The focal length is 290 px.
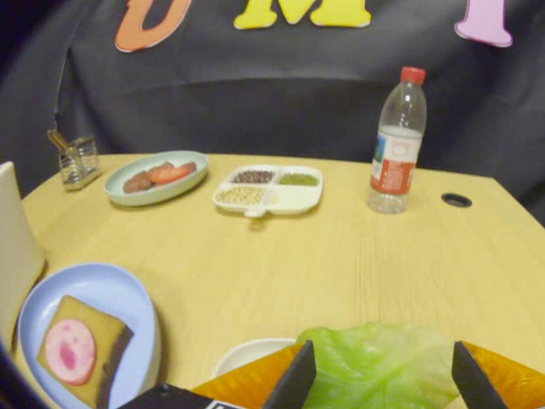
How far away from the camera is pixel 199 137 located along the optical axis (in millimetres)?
786

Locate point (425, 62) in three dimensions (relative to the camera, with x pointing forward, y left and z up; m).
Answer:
(0.557, -0.327, 0.419)

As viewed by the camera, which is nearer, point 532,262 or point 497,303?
point 497,303

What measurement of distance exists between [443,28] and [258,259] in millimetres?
721

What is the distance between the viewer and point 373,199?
39.5 cm

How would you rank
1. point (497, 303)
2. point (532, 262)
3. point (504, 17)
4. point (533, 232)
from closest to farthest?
1. point (497, 303)
2. point (532, 262)
3. point (533, 232)
4. point (504, 17)

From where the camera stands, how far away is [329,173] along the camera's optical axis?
0.538 meters

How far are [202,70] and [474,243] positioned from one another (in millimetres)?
792

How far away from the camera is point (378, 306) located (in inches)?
9.34

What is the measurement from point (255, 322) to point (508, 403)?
0.214 meters

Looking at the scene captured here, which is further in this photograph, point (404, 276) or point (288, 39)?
point (288, 39)

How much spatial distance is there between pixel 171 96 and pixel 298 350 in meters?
0.823

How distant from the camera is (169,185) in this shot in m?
0.450

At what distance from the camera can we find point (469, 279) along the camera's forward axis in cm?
24.5

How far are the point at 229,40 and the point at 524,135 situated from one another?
0.865 meters

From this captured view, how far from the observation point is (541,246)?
0.879 feet

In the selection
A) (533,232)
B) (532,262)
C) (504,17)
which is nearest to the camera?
(532,262)

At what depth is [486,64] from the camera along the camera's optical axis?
0.500 metres

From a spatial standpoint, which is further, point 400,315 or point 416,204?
point 416,204

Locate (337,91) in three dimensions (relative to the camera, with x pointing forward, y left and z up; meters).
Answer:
(0.658, -0.137, 0.323)

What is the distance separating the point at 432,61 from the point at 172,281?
2.420 ft

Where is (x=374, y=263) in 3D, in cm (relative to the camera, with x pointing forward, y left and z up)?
(29.6, -11.0, -7.5)

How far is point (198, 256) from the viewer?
1.110ft
